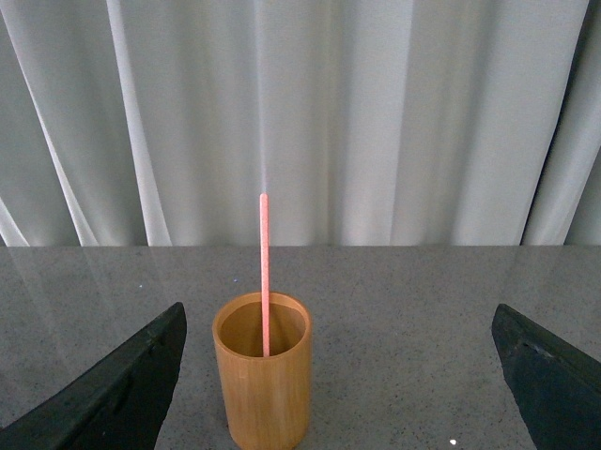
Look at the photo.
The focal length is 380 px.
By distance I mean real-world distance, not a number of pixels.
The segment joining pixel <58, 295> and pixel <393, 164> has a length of 53.9 centimetres.
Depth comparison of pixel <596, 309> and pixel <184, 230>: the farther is pixel <184, 230>.
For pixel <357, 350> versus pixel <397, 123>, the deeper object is pixel <397, 123>.
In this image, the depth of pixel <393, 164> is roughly 57.1 centimetres.
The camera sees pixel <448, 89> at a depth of 53.6 centimetres.
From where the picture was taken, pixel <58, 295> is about 54.8 centimetres away.
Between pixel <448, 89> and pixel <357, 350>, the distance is 38.7 centimetres.
